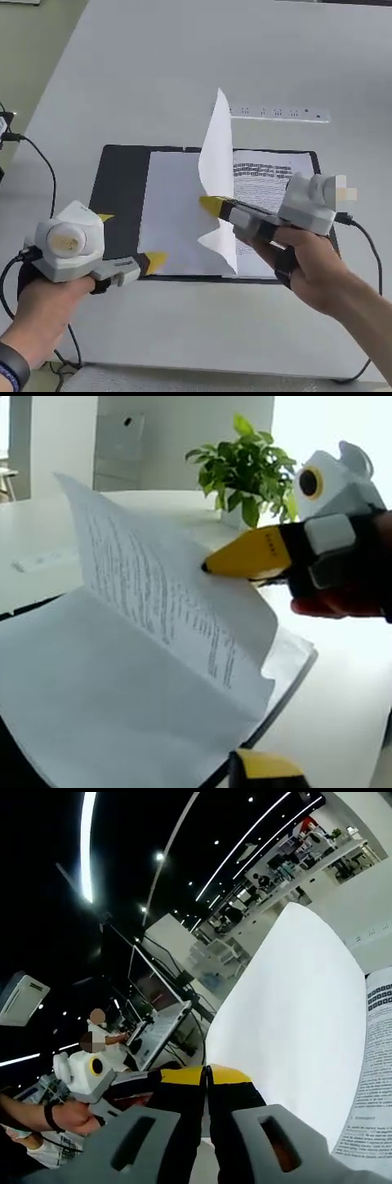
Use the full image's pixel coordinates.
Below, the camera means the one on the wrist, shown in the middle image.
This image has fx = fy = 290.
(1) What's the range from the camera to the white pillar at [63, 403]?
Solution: I'd estimate 218.7 cm.
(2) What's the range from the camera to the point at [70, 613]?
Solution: I'd estimate 34.5 cm.
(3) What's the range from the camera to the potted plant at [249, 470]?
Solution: I'd estimate 84.6 cm.
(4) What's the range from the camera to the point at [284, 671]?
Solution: I'd estimate 33.4 cm.
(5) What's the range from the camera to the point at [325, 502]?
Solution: I'd estimate 21.5 cm.
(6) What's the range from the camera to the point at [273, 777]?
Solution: I'd estimate 8.4 cm.
